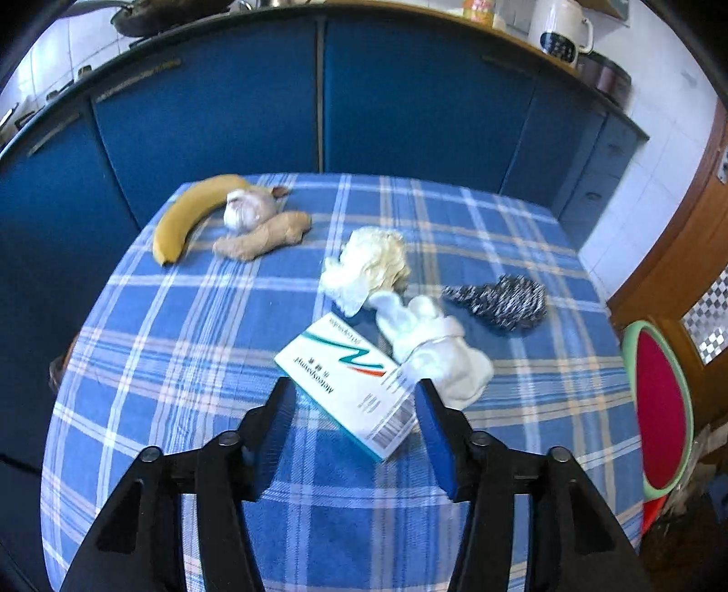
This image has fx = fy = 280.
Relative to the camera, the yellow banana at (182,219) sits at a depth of 0.239 metres.
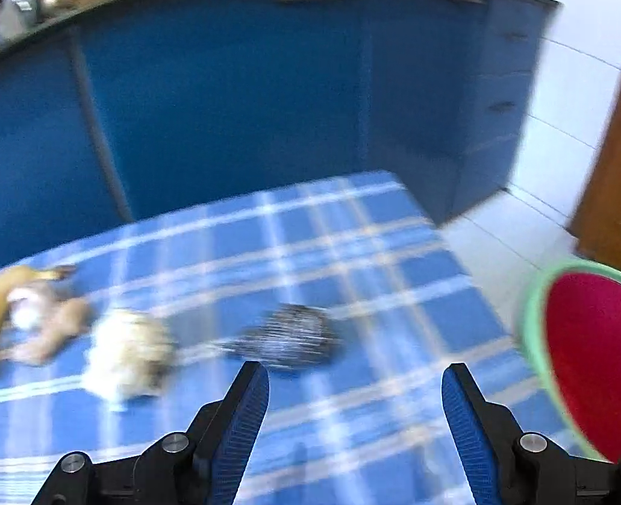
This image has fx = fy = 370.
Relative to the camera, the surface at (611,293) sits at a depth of 0.318 metres.
